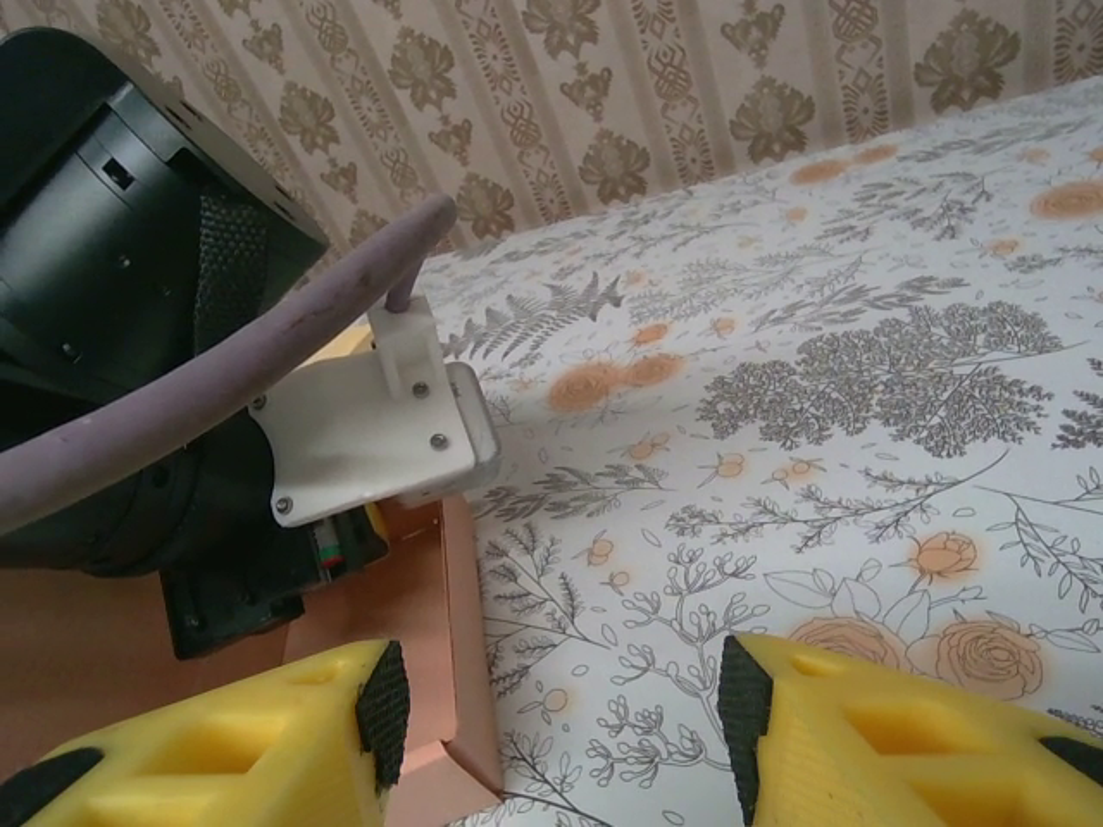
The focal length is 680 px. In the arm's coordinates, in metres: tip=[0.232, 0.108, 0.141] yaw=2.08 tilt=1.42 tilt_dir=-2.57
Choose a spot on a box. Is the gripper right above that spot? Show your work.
Box: at (87, 650)
Going straight down, the gripper lands: below the picture
Error right in the picture ≈ -0.183 m
Error up in the picture ≈ 0.081 m
Picture right, in the arm's axes = (cos(yaw), sin(yaw)) = (cos(2.08), sin(2.08)) = (-0.487, 0.873)
Picture up, in the arm's axes = (-sin(yaw), cos(yaw)) = (-0.873, -0.487)
Move = error right × picture right + error up × picture up = -0.183 × (-0.487, 0.873) + 0.081 × (-0.873, -0.487) = (0.018, -0.199) m
Goal = tip + move = (0.232, 0.108) + (0.018, -0.199) = (0.250, -0.091) m
Length of the move = √(0.018² + (-0.199)²) = 0.200 m
Lined up (within 0.02 m)? 0.200 ≥ 0.02, so no
